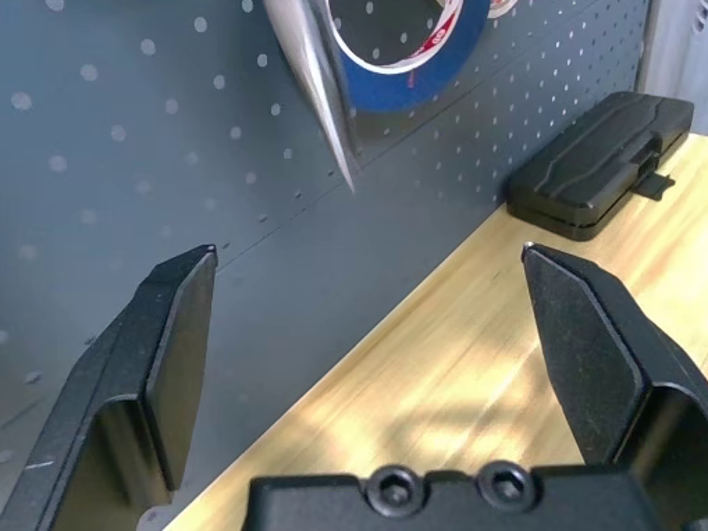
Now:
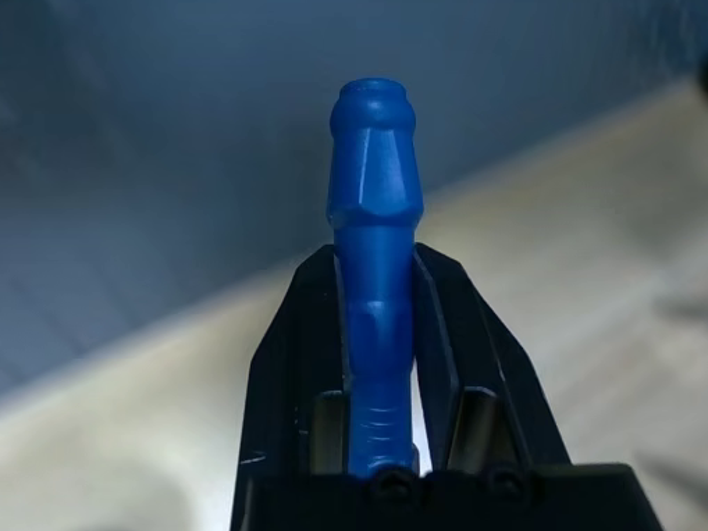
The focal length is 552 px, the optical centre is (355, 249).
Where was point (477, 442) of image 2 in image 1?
on the gripper
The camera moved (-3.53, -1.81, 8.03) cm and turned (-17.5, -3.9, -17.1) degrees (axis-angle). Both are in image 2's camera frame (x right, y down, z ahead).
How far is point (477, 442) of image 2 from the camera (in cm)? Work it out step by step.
In image 1: it moves with the camera, so can't triangulate
Depth by eye ≈ 8.9 cm
